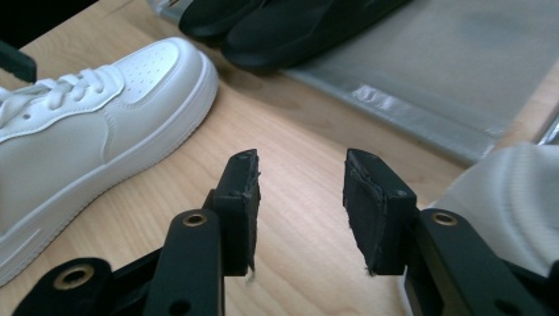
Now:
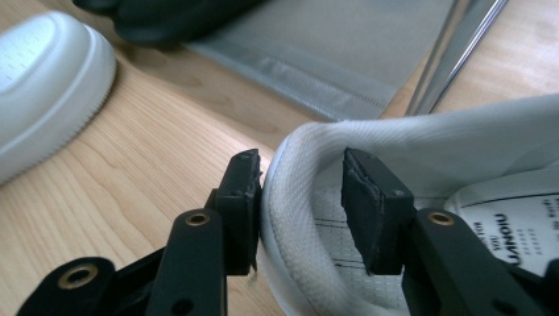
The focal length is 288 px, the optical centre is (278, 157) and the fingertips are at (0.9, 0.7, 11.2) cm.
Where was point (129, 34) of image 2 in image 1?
[236, 59]
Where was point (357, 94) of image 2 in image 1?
[467, 124]
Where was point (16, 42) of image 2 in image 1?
[145, 62]
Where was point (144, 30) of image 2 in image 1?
[250, 56]
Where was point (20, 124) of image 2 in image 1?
[140, 133]
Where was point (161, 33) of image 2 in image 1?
[266, 59]
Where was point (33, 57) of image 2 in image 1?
[161, 75]
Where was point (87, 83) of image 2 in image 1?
[196, 101]
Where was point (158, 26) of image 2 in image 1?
[267, 52]
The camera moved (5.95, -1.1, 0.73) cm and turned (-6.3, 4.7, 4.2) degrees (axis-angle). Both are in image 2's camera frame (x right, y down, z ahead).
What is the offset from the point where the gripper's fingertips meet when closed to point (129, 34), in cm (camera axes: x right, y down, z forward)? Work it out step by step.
Match in image 1: (236, 59)
Lens distortion: small
With the camera's turn undone = (236, 59) rotated by (6.3, -4.7, -4.2) degrees = (200, 25)
Disparity in x = 200 - 129 = 71 px
Pixels from centre = 200 - 278 = -78 px
Depth = (focal length * move right - pixels from centre * move ahead) / disparity = (288 * 5.95 - (-78) * 0.73) / 71 = (1713.6 - (-56.94)) / 71 = 1770.54 / 71 = 24.9 cm
Right of the camera ~ -13.0 cm
Down from the camera ~ -10.8 cm
Offset = (right, down, depth) - fingertips = (-13.0, -10.8, 24.9) - (0.9, 0.7, 11.2) = (-13.9, -11.5, 13.7) cm
Between the fingers? no
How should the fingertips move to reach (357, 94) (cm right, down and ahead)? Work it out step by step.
Match in image 1: (467, 124)
Lens distortion: small
With the camera's turn undone = (467, 124) rotated by (6.3, -4.7, -4.2) degrees = (434, 81)
Disparity in x = 434 - 357 = 77 px
Pixels from centre = 434 - 278 = 156 px
Depth = (focal length * move right - pixels from centre * move ahead) / disparity = (288 * 5.95 - 156 * 0.73) / 77 = (1713.6 - 113.88) / 77 = 1599.72 / 77 = 20.8 cm
Right of the camera = (x - centre x) * depth / focal length = (357 - 278) * 20.8 / 288 = 5.7 cm
Down from the camera = (y - centre y) * depth / focal length = (94 - 157) * 20.8 / 288 = -4.6 cm
Offset = (right, down, depth) - fingertips = (5.7, -4.6, 20.8) - (0.9, 0.7, 11.2) = (4.8, -5.3, 9.6) cm
Between the fingers? no
